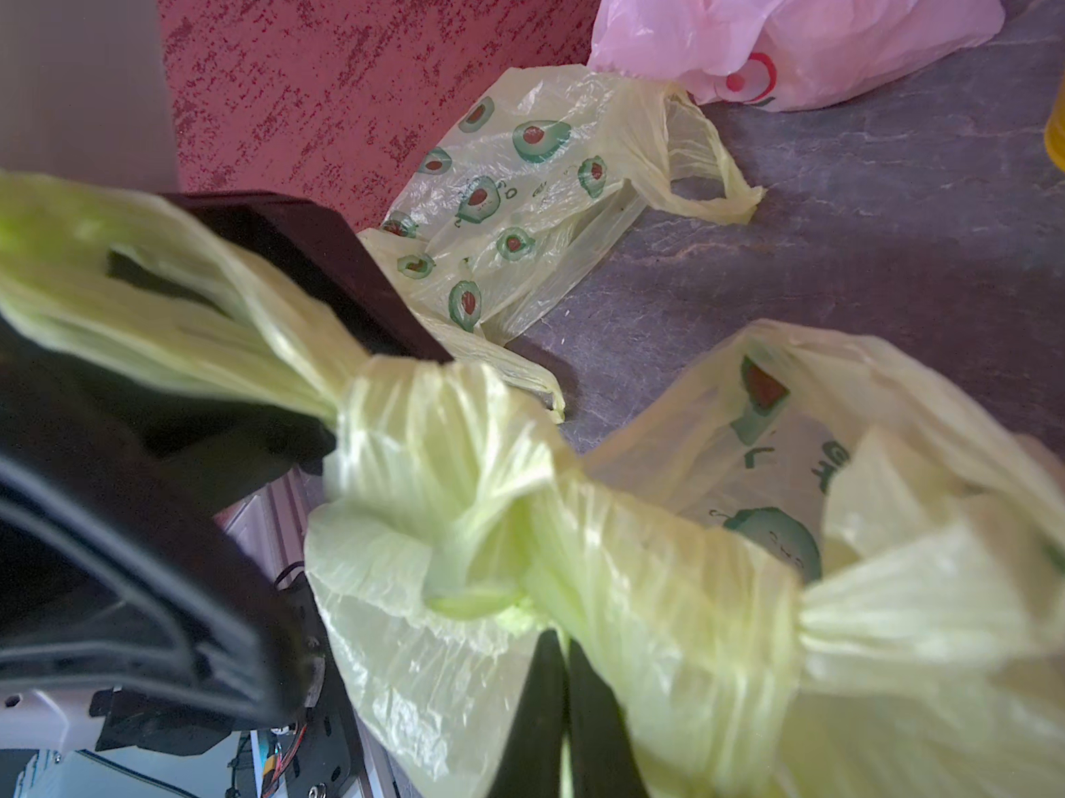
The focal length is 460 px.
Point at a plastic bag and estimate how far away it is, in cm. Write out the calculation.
Position in the image: (773, 55)
Edge pixels: (590, 55), (944, 55)
Size in pixels = 944 - 590 = 354 px
True size ≈ 24.9 cm
Distance = focal length · true size / size in pixels = 460 · 24.9 / 354 = 32.4 cm
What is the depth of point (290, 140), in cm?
48.6
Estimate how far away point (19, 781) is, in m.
0.626
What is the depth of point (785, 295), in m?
0.320
